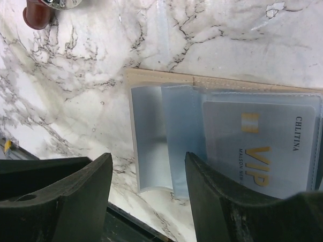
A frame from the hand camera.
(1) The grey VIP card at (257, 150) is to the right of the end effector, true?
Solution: Yep
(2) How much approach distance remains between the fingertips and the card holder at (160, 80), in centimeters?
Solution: ~4 cm
